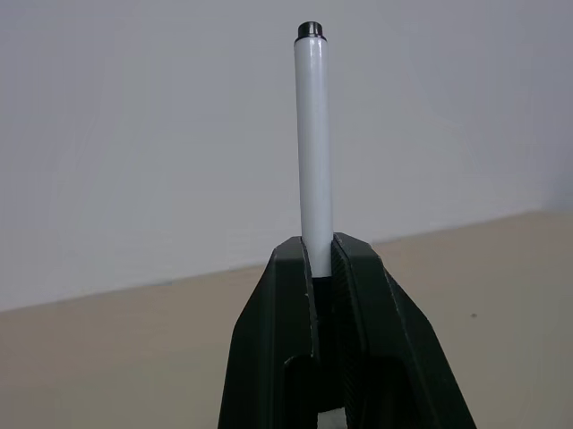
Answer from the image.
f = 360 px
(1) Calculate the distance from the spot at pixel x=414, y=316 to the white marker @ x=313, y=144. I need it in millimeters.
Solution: 49 mm.
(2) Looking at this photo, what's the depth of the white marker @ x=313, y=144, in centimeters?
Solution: 9.1 cm.
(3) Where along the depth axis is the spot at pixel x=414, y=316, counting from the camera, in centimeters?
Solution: 6.5 cm.
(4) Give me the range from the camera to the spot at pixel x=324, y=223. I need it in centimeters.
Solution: 9.1 cm.
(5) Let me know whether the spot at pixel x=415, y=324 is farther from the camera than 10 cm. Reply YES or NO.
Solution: NO.
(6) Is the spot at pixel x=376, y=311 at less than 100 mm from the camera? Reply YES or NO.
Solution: YES.
